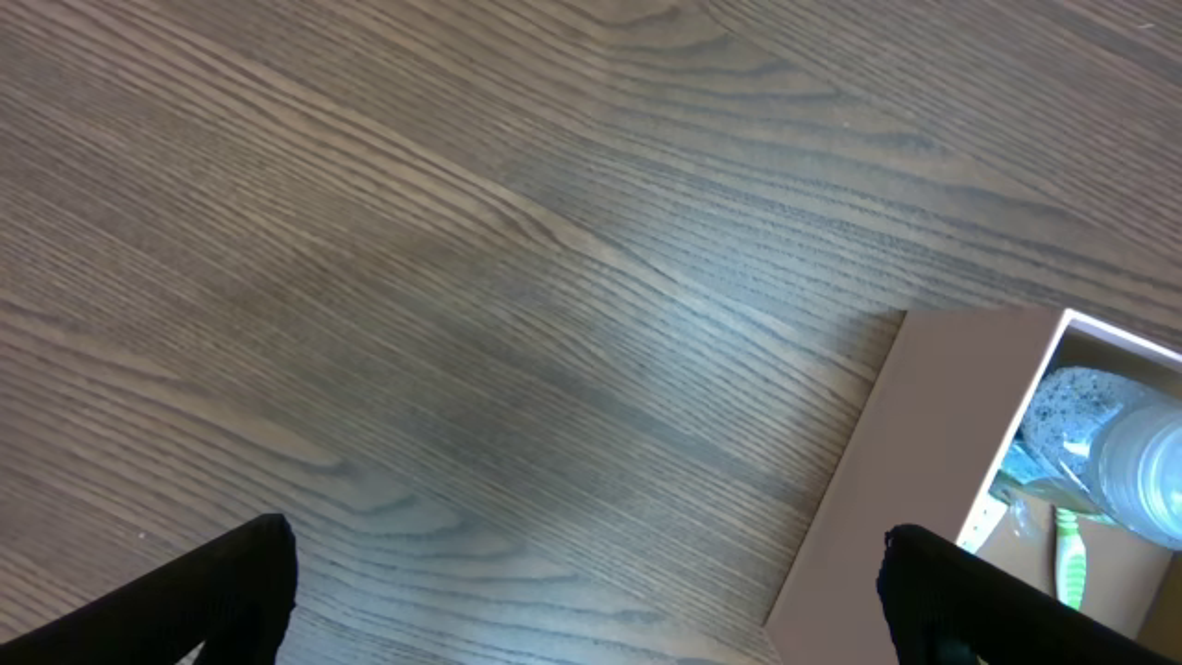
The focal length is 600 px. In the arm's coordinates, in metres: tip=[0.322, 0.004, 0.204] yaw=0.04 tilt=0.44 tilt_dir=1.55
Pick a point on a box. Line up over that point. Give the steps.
Box: at (970, 359)
Spot straight below the gripper: (579, 393)
Gap right in the picture ≈ 0.159 m
Gap up in the picture ≈ 0.023 m
Picture right, in the arm's axes = (cos(yaw), sin(yaw)) = (cos(0.04), sin(0.04)) = (0.999, 0.040)
Picture up, in the arm's axes = (-sin(yaw), cos(yaw)) = (-0.040, 0.999)
Move = gap right × picture right + gap up × picture up = 0.159 × (0.999, 0.040) + 0.023 × (-0.040, 0.999) = (0.158, 0.029) m
New position = tip + move = (0.322, 0.004) + (0.158, 0.029) = (0.480, 0.033) m
Length of the move = √(0.158² + 0.029²) = 0.161 m
Lined up to begin with (within 0.02 m)? 0.161 ≥ 0.02, so no
